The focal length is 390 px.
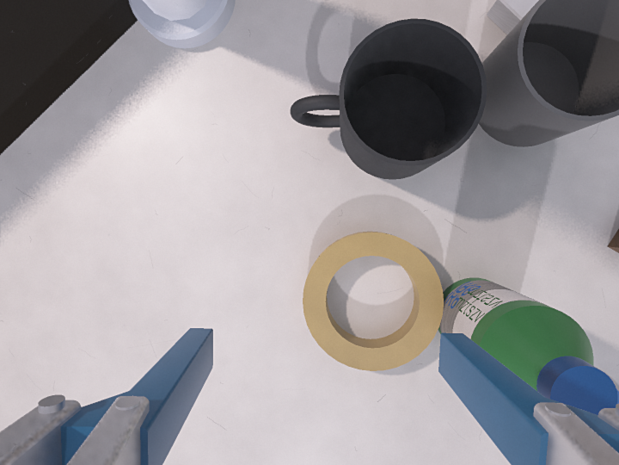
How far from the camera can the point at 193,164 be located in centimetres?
35.0

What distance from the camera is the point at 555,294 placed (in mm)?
328

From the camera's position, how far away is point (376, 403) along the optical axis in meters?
0.345

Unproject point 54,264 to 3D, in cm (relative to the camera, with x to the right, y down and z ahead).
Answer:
(-23.9, 3.0, 36.5)

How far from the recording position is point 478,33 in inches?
12.81

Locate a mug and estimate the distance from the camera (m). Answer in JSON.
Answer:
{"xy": [403, 98], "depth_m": 0.329}

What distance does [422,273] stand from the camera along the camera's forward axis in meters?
0.313

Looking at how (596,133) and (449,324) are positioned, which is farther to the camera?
(596,133)

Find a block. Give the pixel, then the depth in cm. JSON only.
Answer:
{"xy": [509, 12], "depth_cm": 30.1}

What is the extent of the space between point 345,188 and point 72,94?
0.868ft

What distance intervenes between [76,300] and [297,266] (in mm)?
212

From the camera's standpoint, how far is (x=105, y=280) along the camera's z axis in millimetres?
361

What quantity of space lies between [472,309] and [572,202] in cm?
14.6

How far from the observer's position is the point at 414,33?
0.255 metres

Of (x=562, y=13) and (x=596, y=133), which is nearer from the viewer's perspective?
(x=562, y=13)

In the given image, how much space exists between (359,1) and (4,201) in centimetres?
37.3

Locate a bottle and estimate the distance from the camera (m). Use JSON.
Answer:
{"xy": [529, 342], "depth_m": 0.211}

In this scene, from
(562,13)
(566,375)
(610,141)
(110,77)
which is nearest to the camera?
(566,375)

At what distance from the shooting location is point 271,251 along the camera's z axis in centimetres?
34.7

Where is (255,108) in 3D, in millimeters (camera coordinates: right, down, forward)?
(-47, -109, 343)
